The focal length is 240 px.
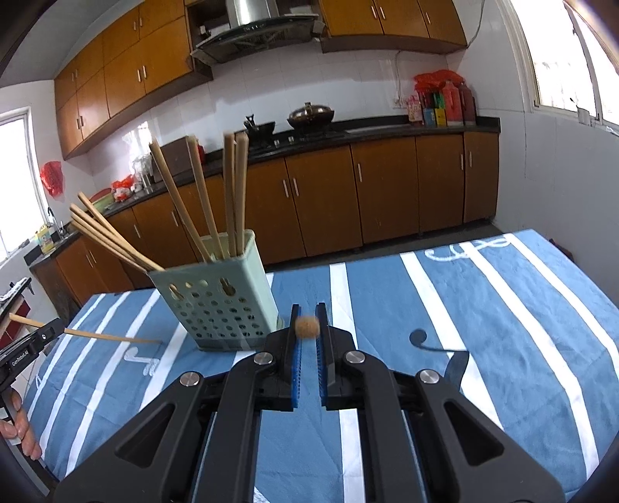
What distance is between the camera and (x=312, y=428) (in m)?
0.185

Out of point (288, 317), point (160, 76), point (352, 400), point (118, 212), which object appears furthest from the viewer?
point (118, 212)

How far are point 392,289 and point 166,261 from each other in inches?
65.44

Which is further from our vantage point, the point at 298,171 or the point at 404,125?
the point at 404,125

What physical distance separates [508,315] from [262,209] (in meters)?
1.331

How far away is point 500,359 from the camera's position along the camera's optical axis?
186mm

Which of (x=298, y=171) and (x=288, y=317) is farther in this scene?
(x=298, y=171)

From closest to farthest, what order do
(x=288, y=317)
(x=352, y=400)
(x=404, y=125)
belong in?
1. (x=352, y=400)
2. (x=288, y=317)
3. (x=404, y=125)

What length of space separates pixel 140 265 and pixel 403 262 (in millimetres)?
393

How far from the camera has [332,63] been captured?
55.54 inches

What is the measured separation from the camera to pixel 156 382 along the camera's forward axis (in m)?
0.247

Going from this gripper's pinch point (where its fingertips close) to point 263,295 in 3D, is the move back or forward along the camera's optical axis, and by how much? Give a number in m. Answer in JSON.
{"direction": "forward", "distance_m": 0.130}

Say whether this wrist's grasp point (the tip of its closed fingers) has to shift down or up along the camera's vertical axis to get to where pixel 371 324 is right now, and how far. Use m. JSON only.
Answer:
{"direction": "down", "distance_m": 0.058}

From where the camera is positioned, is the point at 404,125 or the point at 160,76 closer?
the point at 160,76

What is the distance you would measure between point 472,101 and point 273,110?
1546mm

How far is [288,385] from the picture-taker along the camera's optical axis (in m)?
0.069

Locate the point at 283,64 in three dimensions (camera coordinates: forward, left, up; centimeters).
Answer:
(140.1, 19.4, 142.5)

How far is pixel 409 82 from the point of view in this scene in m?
1.468

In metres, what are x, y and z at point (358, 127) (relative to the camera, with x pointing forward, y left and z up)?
(1.660, -0.383, 0.961)

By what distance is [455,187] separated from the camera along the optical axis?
4.430ft

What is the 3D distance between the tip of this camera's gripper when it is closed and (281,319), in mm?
202

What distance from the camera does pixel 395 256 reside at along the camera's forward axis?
0.413 metres

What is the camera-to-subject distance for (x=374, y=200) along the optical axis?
1.400 m

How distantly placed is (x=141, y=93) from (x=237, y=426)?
195.5cm

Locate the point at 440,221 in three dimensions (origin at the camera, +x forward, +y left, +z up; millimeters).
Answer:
(1484, -920, 208)

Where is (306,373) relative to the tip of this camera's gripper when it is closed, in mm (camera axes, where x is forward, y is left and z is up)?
(118, 5, -102)

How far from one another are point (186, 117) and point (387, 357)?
2084 mm
